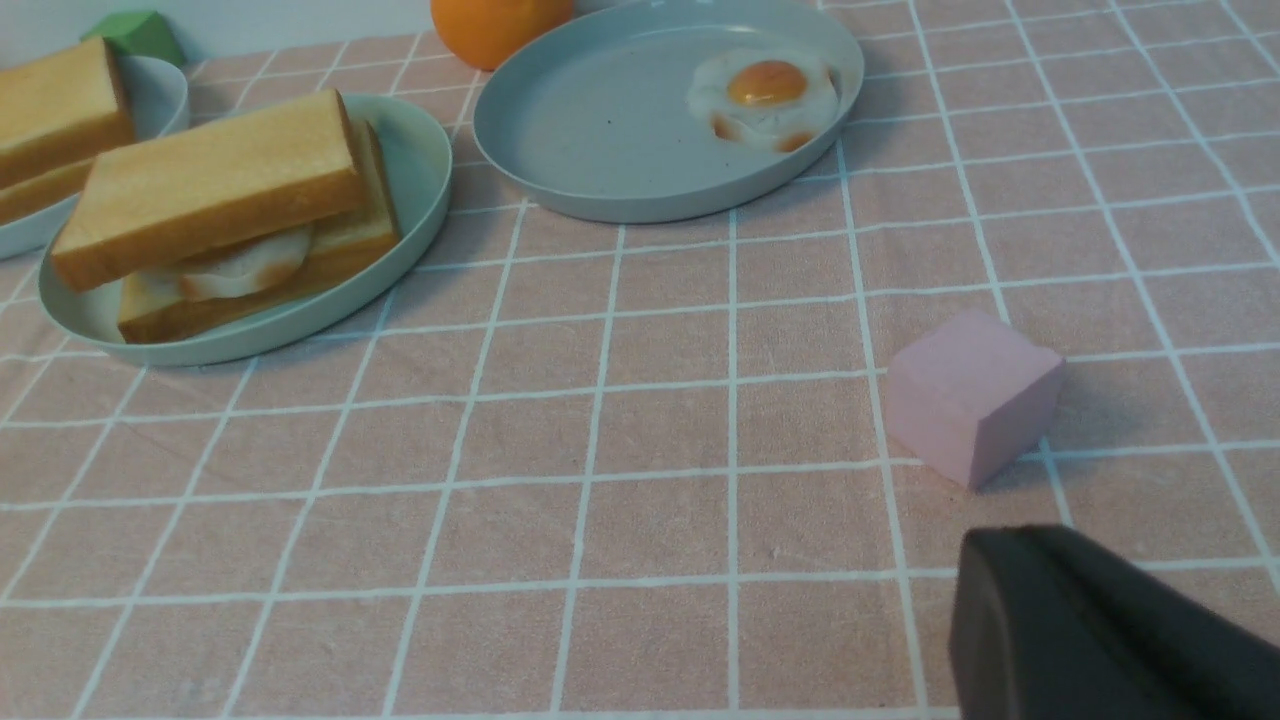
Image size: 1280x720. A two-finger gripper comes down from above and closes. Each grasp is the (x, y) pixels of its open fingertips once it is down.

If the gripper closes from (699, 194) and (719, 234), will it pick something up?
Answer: Yes

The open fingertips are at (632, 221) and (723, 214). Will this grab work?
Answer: No

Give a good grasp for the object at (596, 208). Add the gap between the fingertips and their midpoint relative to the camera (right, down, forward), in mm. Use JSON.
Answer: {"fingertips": [[718, 178], [739, 242]], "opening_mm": 47, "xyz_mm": [29, -70, 379]}

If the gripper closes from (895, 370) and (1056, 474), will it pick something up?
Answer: Yes

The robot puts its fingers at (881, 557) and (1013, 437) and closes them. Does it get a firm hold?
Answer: No

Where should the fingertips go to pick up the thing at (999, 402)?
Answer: [[864, 401], [1077, 418]]

